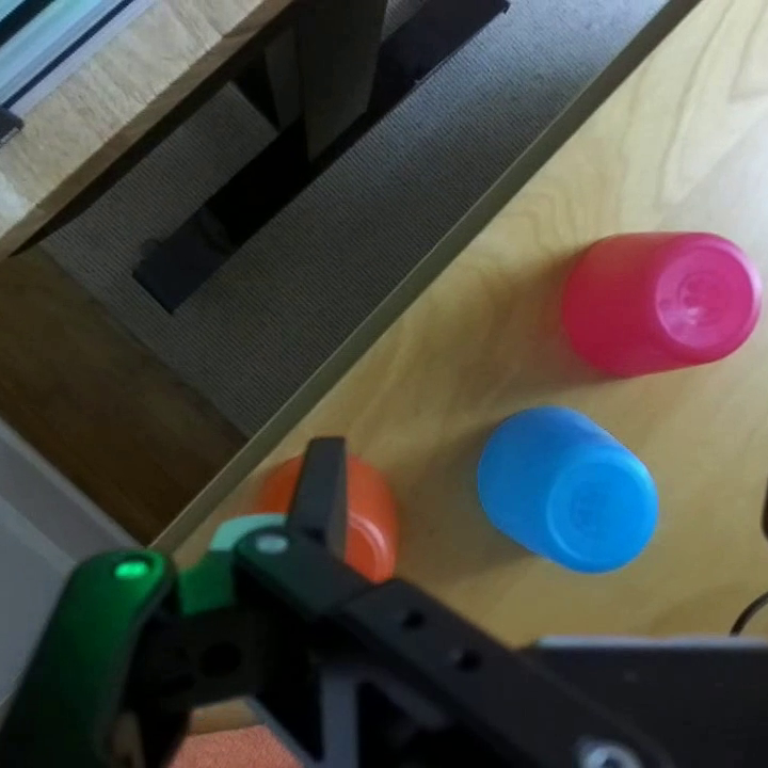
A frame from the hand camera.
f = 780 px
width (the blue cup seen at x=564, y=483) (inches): 2.5
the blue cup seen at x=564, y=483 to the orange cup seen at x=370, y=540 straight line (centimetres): 8.6
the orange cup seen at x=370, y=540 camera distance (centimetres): 33.7
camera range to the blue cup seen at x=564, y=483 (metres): 0.332
